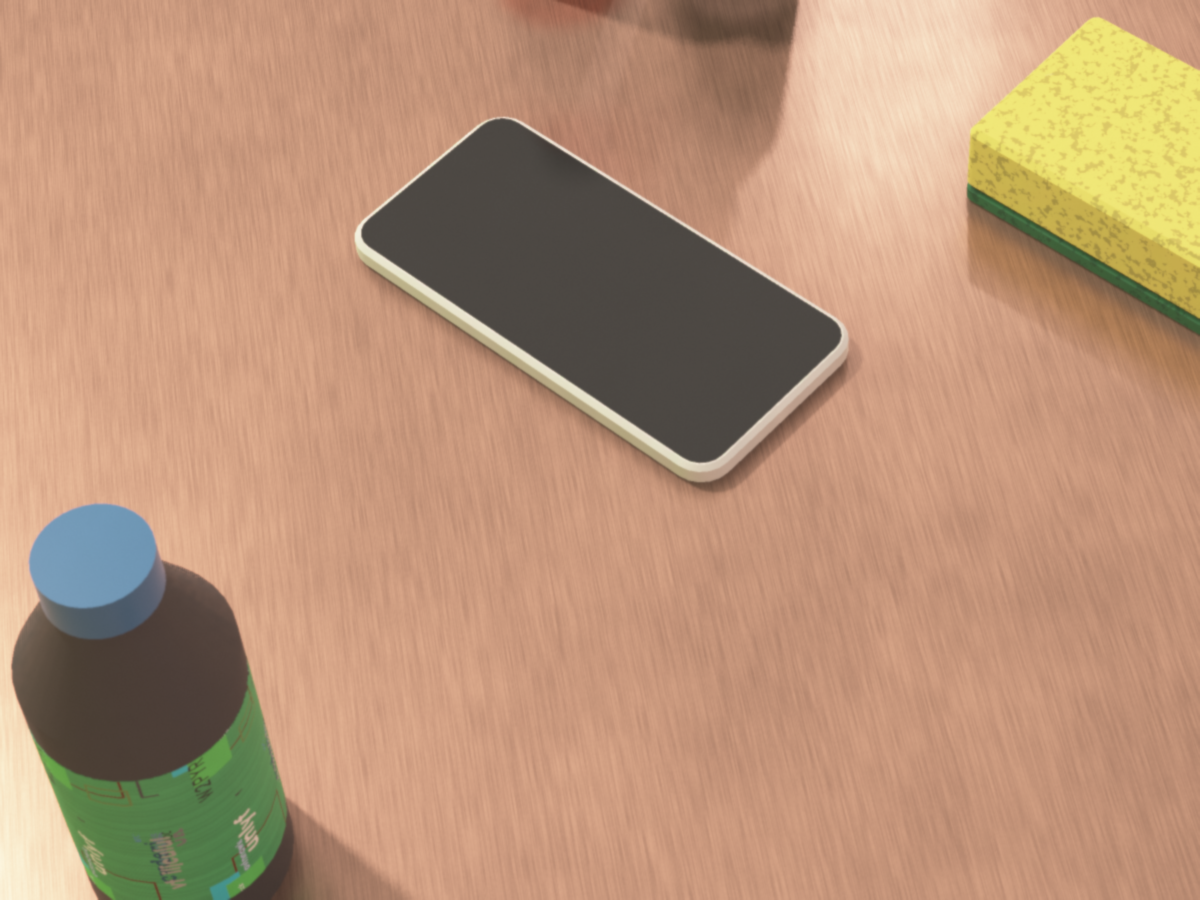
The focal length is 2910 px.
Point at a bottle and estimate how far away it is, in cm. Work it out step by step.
Location: (148, 718)
Edge pixels: (34, 741), (253, 681)
Size in the image = sqrt((253 - 34)^2 + (741 - 681)^2) = 227 px
Real size: about 5.5 cm
Distance from the camera = focal length * real size / size in the image = 2910 * 5.5 / 227 = 70.5 cm
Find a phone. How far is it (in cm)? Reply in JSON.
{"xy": [604, 297], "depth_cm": 89.2}
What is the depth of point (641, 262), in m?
0.90
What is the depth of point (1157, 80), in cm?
90.2
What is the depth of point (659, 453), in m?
0.86
